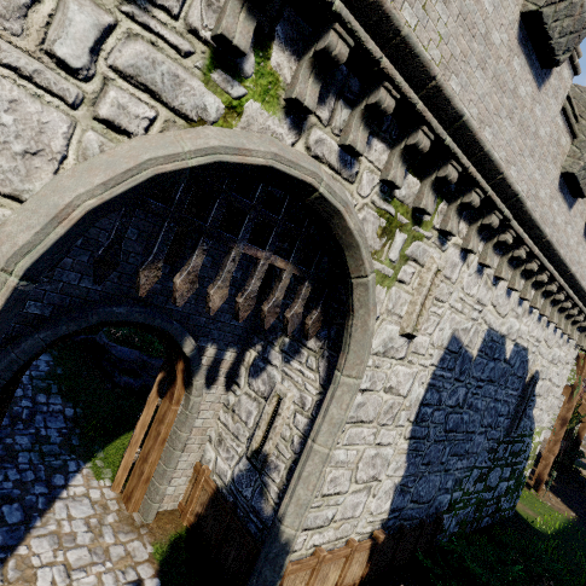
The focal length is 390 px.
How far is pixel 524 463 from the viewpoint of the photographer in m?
15.7

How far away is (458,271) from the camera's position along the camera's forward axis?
25.7ft

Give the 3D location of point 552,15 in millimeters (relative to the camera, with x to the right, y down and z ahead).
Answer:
(3879, -4176, 5643)

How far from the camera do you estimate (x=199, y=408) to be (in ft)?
26.1

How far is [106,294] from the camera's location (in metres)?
6.01

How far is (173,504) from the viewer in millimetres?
8268

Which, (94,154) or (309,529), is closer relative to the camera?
(94,154)

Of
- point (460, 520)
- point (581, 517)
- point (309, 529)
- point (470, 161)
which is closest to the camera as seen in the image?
point (470, 161)

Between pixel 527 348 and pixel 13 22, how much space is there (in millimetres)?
13576

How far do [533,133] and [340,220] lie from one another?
480 centimetres

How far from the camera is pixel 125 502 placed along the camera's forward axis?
7822 mm

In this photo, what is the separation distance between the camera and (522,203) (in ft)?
24.9

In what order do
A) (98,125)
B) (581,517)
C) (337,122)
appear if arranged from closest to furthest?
(98,125), (337,122), (581,517)

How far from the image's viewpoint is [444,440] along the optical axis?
9.90 metres

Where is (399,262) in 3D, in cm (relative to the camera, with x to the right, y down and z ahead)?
(173, -52, 643)

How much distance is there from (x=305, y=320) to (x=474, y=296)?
4389mm

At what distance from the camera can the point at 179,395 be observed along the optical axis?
7595 millimetres

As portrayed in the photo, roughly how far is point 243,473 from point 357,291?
419 cm

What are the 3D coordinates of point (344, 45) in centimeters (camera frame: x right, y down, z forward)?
(55, -266, 396)

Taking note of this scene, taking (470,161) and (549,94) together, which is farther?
(549,94)

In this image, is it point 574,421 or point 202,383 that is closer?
point 202,383

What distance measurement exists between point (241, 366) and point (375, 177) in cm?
480

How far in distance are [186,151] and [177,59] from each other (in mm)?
828
